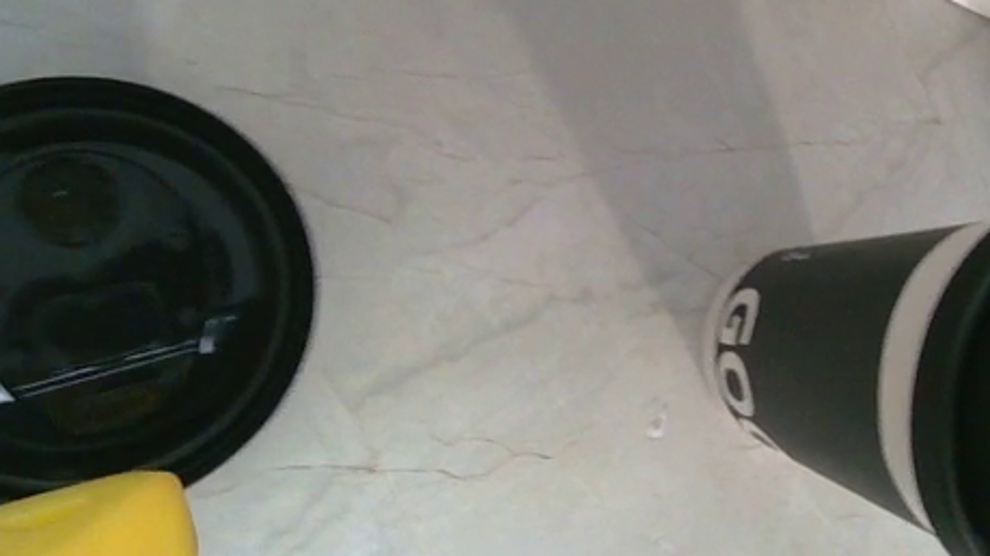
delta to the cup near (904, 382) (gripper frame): Right: 2.4 in, then down: 1.5 in, then forward: 2.8 in
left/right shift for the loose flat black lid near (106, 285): Left: 4.5 in
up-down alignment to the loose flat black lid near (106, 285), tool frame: Down: 1.1 in
